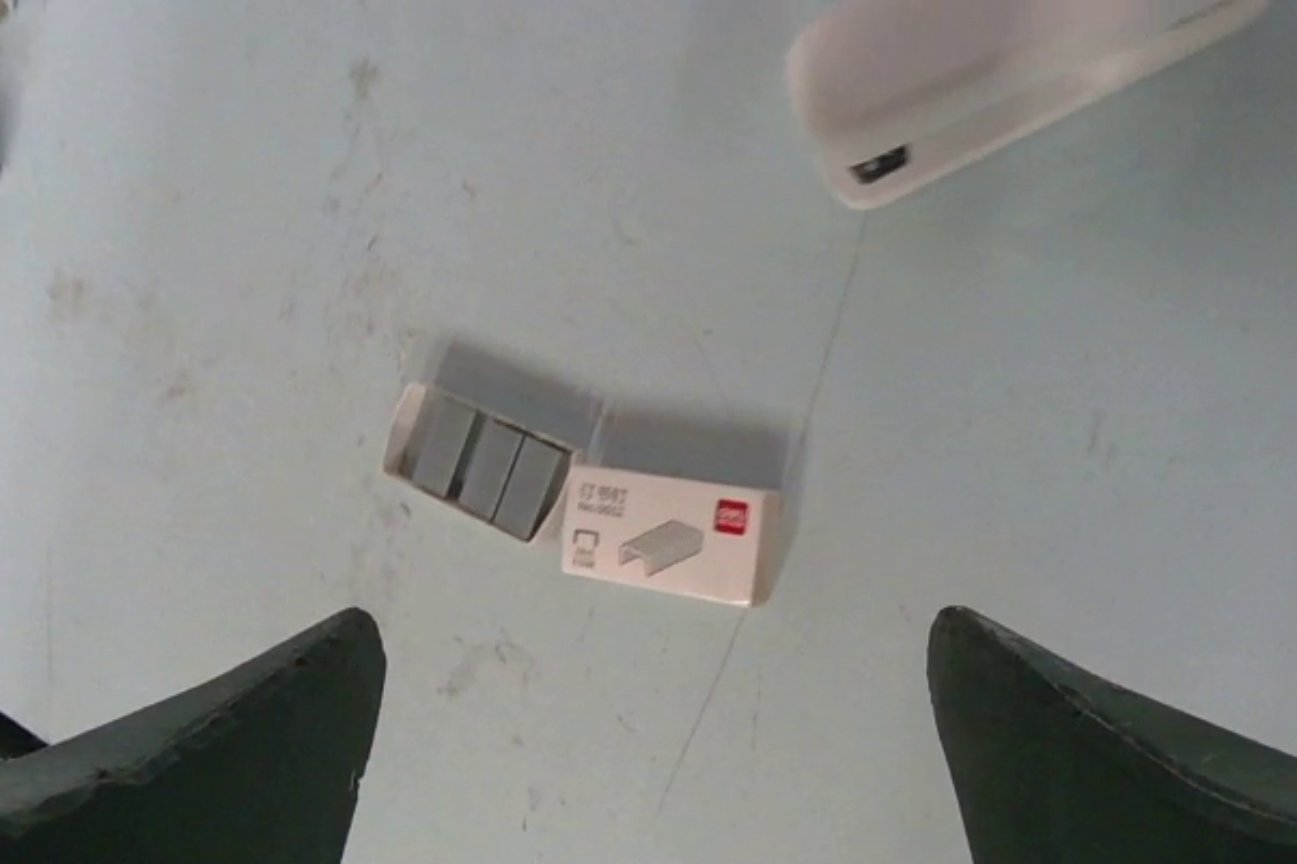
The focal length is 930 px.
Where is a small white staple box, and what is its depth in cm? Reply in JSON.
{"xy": [662, 533], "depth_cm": 24.1}
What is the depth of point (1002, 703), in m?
0.116
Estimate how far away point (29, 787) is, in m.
0.081
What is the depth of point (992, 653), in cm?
12.1
